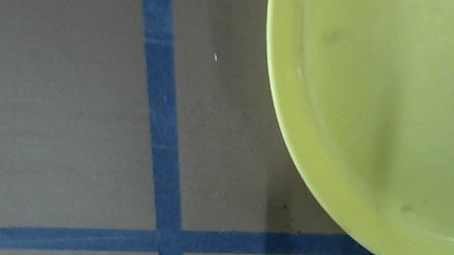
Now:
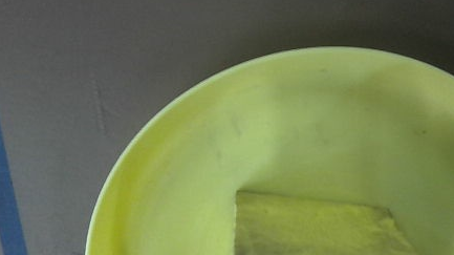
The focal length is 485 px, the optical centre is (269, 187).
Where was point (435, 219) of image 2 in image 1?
out of view
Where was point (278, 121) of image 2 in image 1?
out of view
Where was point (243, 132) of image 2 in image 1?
out of view
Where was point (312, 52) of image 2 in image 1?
out of view
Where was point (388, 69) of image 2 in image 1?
out of view
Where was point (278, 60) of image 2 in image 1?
out of view
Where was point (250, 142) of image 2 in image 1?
out of view
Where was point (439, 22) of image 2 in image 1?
out of view
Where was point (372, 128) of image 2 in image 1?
out of view
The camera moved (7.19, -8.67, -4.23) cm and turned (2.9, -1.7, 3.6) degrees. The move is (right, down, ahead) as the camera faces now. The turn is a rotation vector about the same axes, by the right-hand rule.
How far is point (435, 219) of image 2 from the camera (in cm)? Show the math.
Same point in image 1: out of view, so can't triangulate
Estimated depth ≈ 20.0 cm
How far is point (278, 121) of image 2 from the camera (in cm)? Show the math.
Same point in image 1: out of view, so can't triangulate
Estimated depth ≈ 18.6 cm
